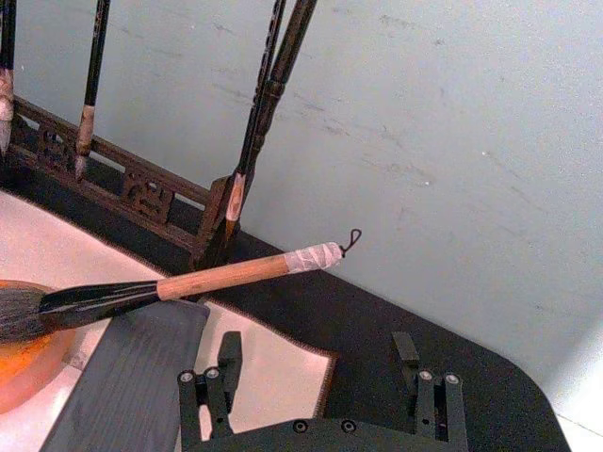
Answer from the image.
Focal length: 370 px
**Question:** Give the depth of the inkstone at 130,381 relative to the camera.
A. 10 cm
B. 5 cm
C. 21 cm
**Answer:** C. 21 cm

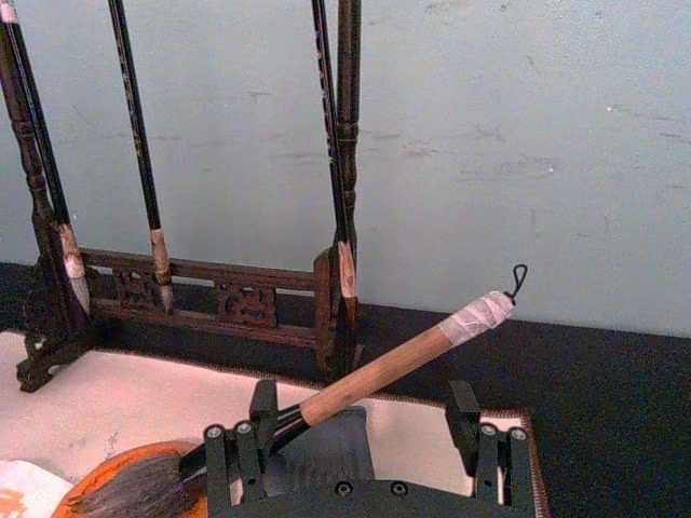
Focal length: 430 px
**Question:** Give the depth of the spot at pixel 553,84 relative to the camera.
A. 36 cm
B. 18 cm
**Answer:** A. 36 cm

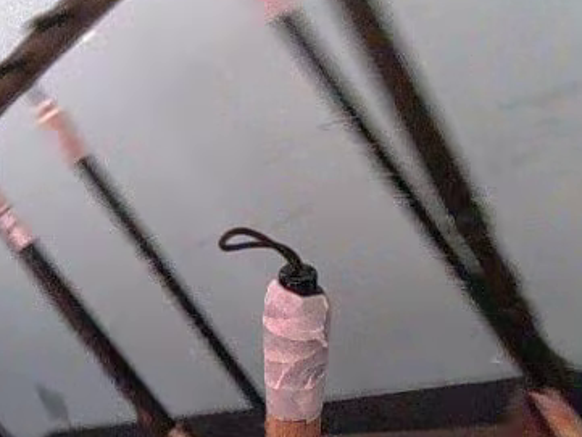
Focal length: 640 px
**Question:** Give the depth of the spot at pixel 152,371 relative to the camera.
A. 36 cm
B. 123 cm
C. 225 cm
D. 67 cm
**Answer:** D. 67 cm

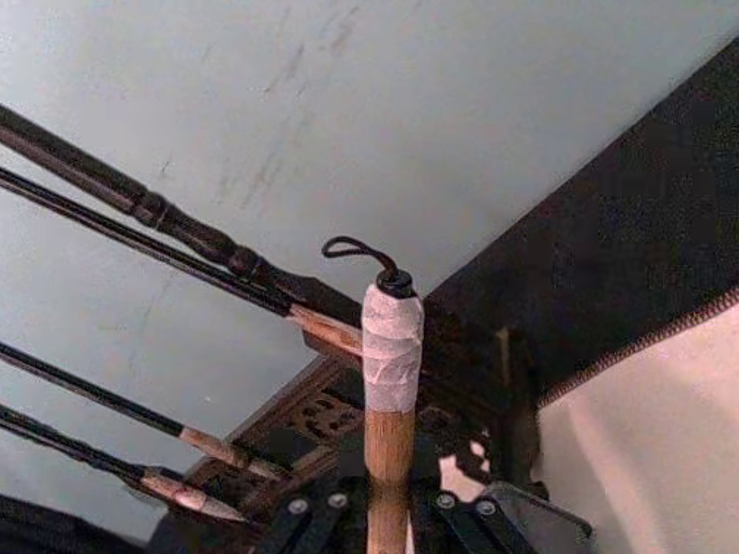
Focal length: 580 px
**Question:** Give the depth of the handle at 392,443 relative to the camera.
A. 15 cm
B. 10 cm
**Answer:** A. 15 cm

